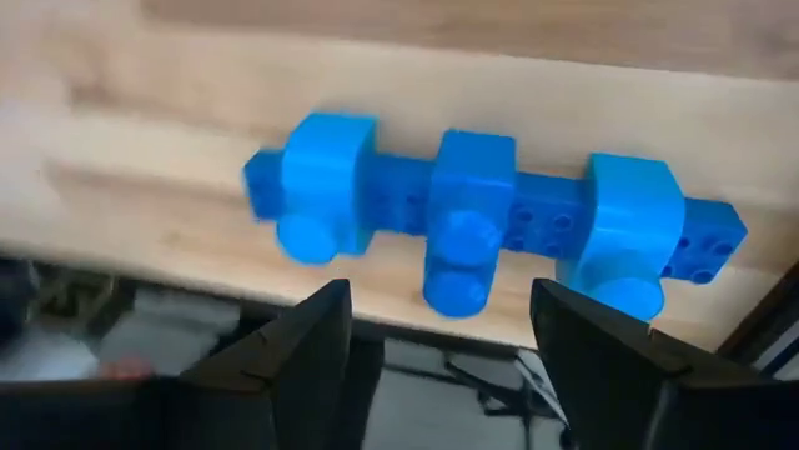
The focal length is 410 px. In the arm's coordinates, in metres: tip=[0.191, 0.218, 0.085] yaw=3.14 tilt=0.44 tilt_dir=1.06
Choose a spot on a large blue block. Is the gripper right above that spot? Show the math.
Large blue block: pixel (628, 239)
Going straight down, the gripper lands at: (462, 220)
Error right in the image ≈ 0.059 m
Error up in the image ≈ -0.014 m
Image right, in the arm's axes = (cos(yaw), sin(yaw)) = (cos(3.14), sin(3.14)) = (-1.000, 0.002)
Image up, in the arm's axes = (-sin(yaw), cos(yaw)) = (-0.002, -1.000)
Move = error right × image right + error up × image up = 0.059 × (-1.000, 0.002) + (-0.014) × (-0.002, -1.000) = (-0.059, 0.014) m
New position = tip + move = (0.191, 0.218) + (-0.059, 0.014) = (0.132, 0.232) m
Distance to move = √((-0.059)² + 0.014²) = 0.061 m
Lined up (within 0.02 m)? 0.061 ≥ 0.02, so no
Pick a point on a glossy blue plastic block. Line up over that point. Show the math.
Glossy blue plastic block: pixel (472, 180)
Going straight down, the gripper lands at: (462, 220)
Error right in the image ≈ 0.001 m
Error up in the image ≈ 0.008 m
Image right, in the arm's axes = (cos(yaw), sin(yaw)) = (cos(3.14), sin(3.14)) = (-1.000, 0.002)
Image up, in the arm's axes = (-sin(yaw), cos(yaw)) = (-0.002, -1.000)
Move = error right × image right + error up × image up = 0.001 × (-1.000, 0.002) + 0.008 × (-0.002, -1.000) = (-0.001, -0.008) m
New position = tip + move = (0.191, 0.218) + (-0.001, -0.008) = (0.190, 0.210) m
Distance to move = √((-0.001)² + (-0.008)²) = 0.008 m
Lined up already (within 0.02 m)? 0.008 < 0.02, so yes
